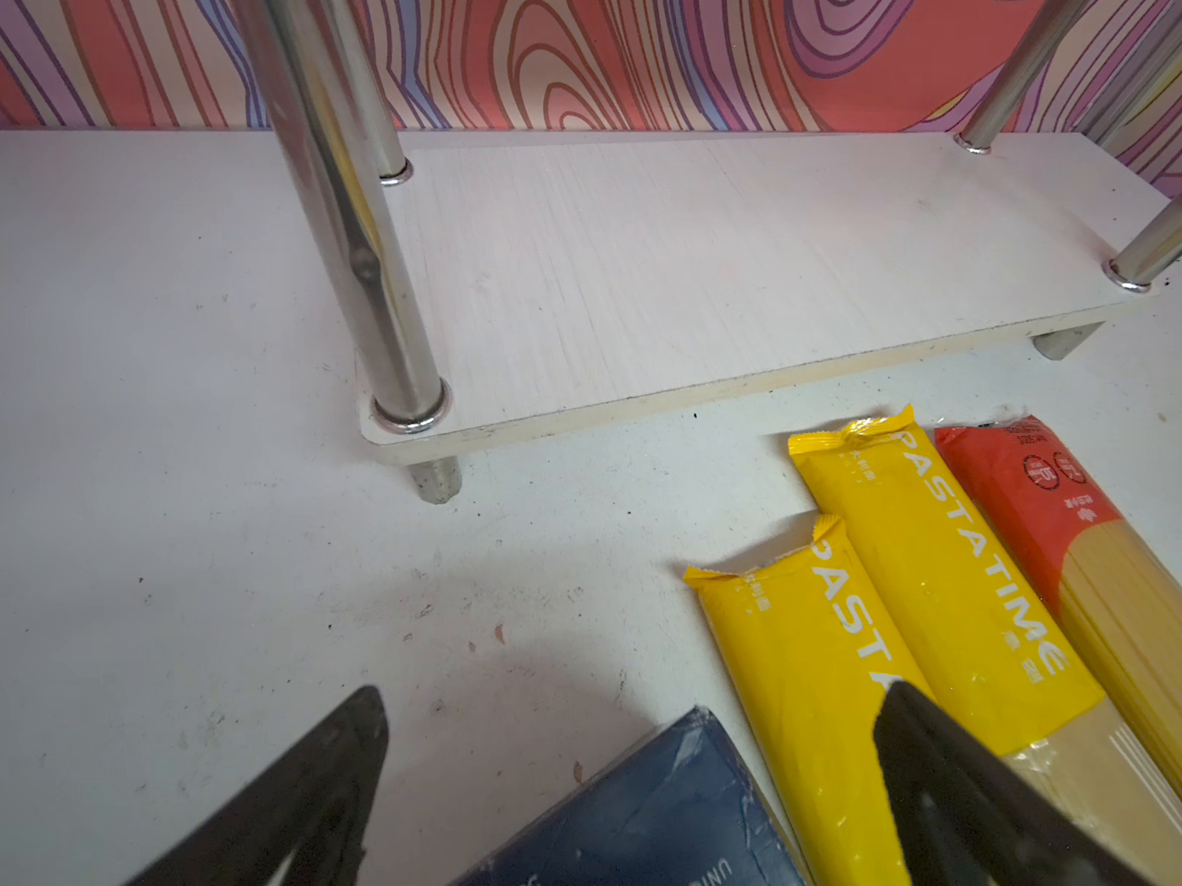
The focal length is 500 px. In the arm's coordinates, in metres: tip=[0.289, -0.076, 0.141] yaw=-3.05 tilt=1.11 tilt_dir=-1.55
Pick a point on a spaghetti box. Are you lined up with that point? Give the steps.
Spaghetti box: pixel (670, 819)
Going straight down, the gripper lands at: (576, 780)
Gap right in the image ≈ 0.021 m
Gap up in the image ≈ -0.013 m
Image right, in the arm's axes = (cos(yaw), sin(yaw)) = (cos(-3.05), sin(-3.05)) = (-0.996, -0.091)
Image up, in the arm's axes = (-sin(yaw), cos(yaw)) = (0.091, -0.996)
Move = gap right * image right + gap up * image up = 0.021 * (-0.996, -0.091) + (-0.013) * (0.091, -0.996) = (-0.022, 0.011) m
Target = tip + move = (0.289, -0.076) + (-0.022, 0.011) = (0.267, -0.065) m
Length of the move = sqrt((-0.022)^2 + 0.011^2) = 0.025 m
Lined up (within 0.02 m)? 0.025 >= 0.02, so no
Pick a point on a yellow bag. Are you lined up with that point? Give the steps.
Yellow bag: pixel (803, 629)
Going straight down, the gripper lands at: (576, 780)
Gap right in the image ≈ 0.094 m
Gap up in the image ≈ 0.051 m
Image right, in the arm's axes = (cos(yaw), sin(yaw)) = (cos(-3.05), sin(-3.05)) = (-0.996, -0.091)
Image up, in the arm's axes = (-sin(yaw), cos(yaw)) = (0.091, -0.996)
Move = gap right * image right + gap up * image up = 0.094 * (-0.996, -0.091) + 0.051 * (0.091, -0.996) = (-0.089, -0.059) m
Target = tip + move = (0.289, -0.076) + (-0.089, -0.059) = (0.200, -0.135) m
Length of the move = sqrt((-0.089)^2 + (-0.059)^2) = 0.107 m
Lined up (within 0.02 m)? 0.107 >= 0.02, so no
